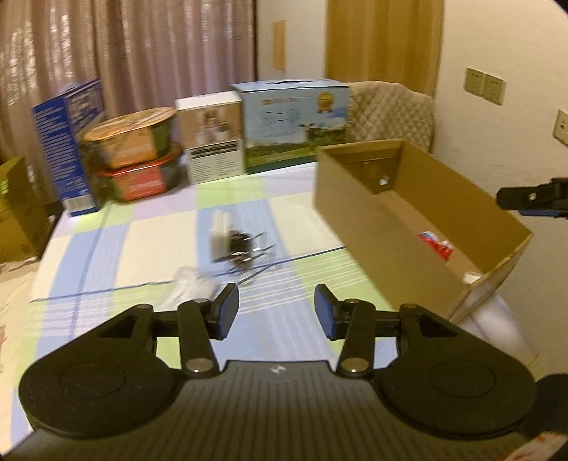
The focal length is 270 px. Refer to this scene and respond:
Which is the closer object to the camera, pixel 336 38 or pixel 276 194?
pixel 276 194

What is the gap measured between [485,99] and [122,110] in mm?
1659

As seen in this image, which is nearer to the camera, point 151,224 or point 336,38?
point 151,224

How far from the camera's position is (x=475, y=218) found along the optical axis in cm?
37.3

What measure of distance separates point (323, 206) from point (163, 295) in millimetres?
312

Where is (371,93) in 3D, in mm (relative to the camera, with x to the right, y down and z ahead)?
(288, -407, 715)

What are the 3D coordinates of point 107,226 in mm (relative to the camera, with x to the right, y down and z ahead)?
(-357, 3, 474)

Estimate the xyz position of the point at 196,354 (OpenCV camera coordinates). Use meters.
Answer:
(-0.023, 0.036, 0.065)

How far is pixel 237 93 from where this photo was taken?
536 mm

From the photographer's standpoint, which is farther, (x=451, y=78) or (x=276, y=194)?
(x=451, y=78)

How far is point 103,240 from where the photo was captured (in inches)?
17.40

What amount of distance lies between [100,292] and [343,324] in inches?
16.11

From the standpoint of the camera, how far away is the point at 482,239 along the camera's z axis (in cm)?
36.3

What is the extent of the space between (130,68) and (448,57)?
1477 mm

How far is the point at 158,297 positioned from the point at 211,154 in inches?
13.29

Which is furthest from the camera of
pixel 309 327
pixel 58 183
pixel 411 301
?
pixel 58 183

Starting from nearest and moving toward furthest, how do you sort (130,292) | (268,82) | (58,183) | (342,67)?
(130,292)
(58,183)
(268,82)
(342,67)

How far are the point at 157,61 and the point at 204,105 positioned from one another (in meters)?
1.053

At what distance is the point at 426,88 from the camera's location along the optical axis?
2.627ft

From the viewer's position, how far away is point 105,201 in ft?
1.776

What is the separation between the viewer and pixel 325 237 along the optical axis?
1.514ft

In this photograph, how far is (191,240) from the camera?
0.450 m

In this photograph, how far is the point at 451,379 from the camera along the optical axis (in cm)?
4.7
